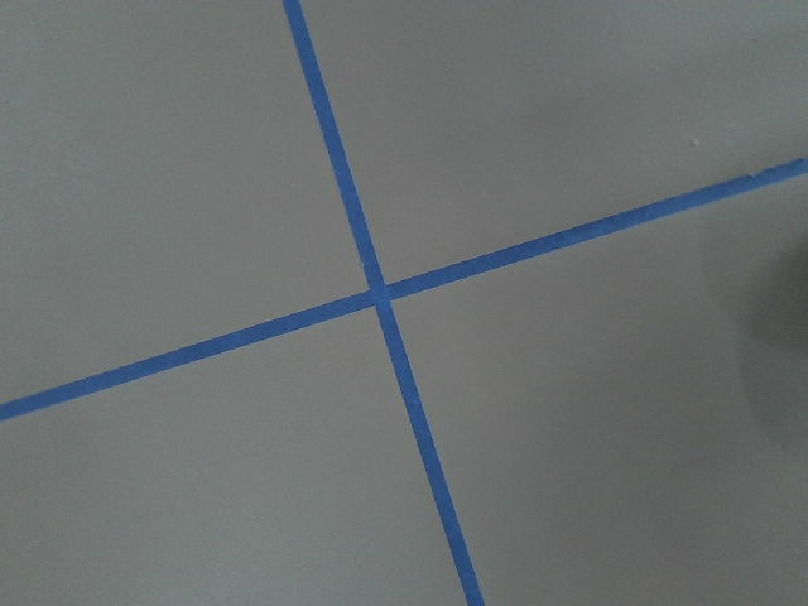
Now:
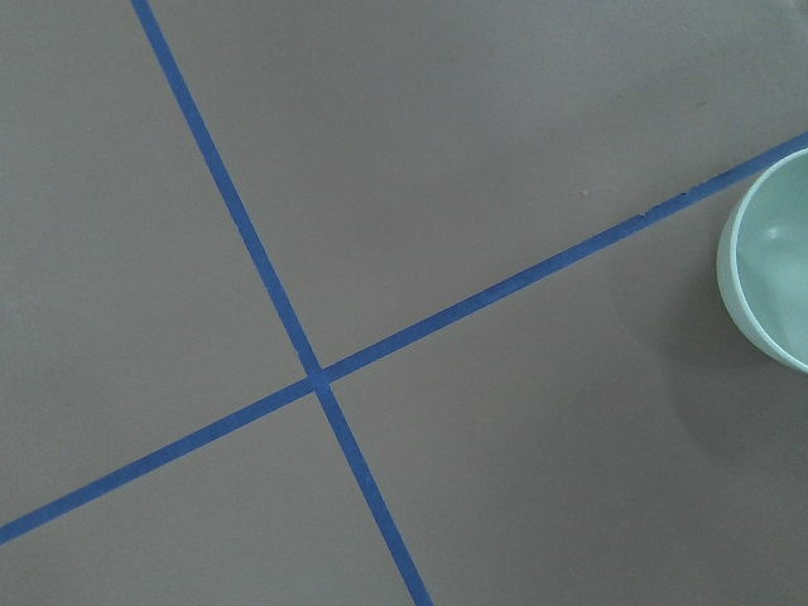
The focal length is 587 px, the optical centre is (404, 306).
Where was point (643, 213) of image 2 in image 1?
[753, 174]
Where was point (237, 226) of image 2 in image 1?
[319, 119]
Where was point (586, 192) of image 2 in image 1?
[697, 141]
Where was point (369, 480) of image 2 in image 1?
[417, 404]
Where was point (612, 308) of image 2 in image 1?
[700, 270]
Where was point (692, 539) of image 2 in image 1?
[732, 515]
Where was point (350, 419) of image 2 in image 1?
[407, 340]
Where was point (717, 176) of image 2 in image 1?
out of view
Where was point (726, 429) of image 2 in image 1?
[791, 413]
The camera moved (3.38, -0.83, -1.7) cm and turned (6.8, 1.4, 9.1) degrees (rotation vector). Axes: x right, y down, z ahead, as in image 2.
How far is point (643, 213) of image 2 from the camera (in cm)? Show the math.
Match in image 1: (753, 174)
Lens distortion: small
With the camera's turn undone = (753, 174) rotated by (-6.8, -1.4, -9.1) degrees = (707, 197)
Disparity in x = 707 − 643 = 64 px
Pixels from centre = 707 − 404 = 303 px
Depth = (focal length × move right − pixels from centre × move ahead) / disparity = (587 × 3.38 − 303 × (-1.7)) / 64 = (1984.06 − (-515.1)) / 64 = 2499.16 / 64 = 39.0 cm
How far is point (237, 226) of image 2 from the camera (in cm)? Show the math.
Match in image 1: (319, 119)
Lens distortion: small
With the camera's turn undone = (319, 119) rotated by (-6.8, -1.4, -9.1) degrees = (285, 209)
Disparity in x = 285 − 237 = 48 px
Pixels from centre = 285 − 404 = -119 px
Depth = (focal length × move right − pixels from centre × move ahead) / disparity = (587 × 3.38 − (-119) × (-1.7)) / 48 = (1984.06 − 202.3) / 48 = 1781.76 / 48 = 37.1 cm
